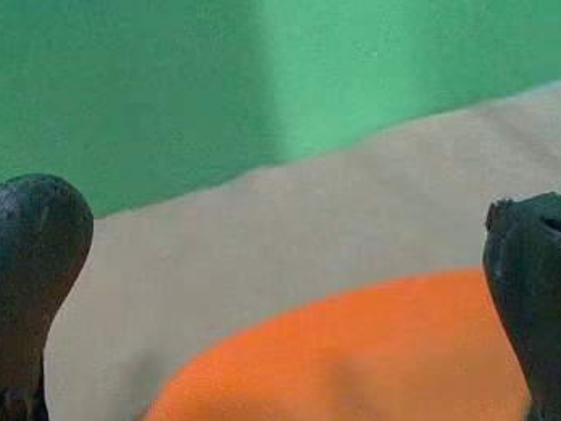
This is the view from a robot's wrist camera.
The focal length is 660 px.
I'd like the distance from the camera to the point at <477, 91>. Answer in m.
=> Roughly 0.438 metres.
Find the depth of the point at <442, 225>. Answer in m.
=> The point at <442, 225> sits about 0.349 metres away.
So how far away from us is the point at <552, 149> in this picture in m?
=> That's 0.392 metres.
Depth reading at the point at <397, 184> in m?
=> 0.383 metres.
